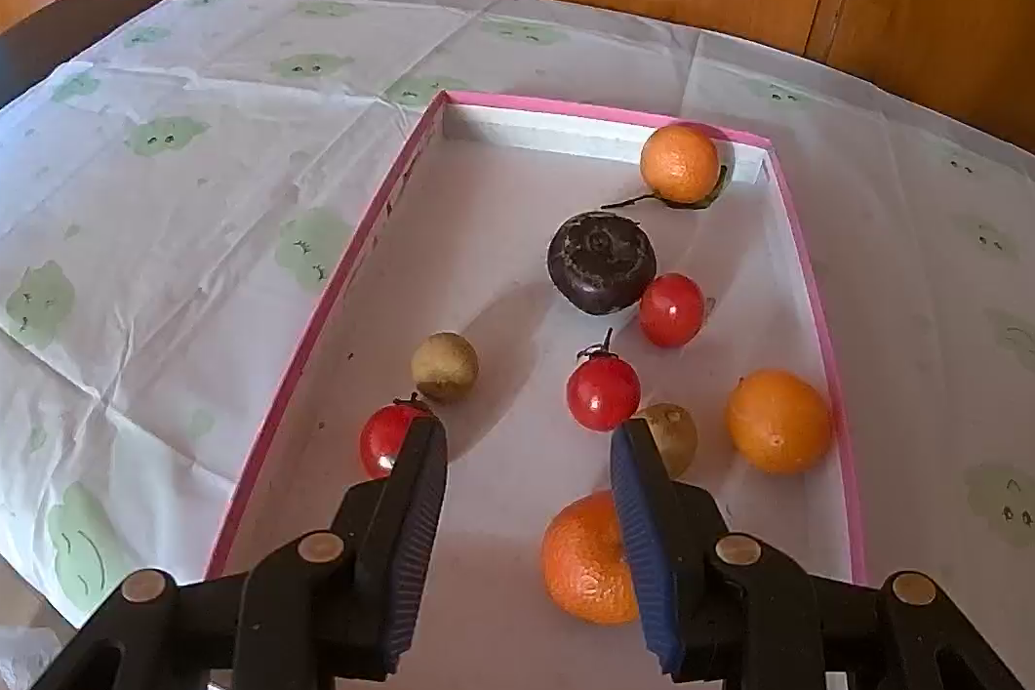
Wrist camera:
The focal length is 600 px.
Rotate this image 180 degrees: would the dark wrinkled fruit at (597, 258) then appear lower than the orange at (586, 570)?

yes

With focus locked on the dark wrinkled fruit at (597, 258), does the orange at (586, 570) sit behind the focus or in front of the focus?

in front of the focus

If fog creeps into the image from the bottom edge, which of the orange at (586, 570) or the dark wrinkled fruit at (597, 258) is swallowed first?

the orange

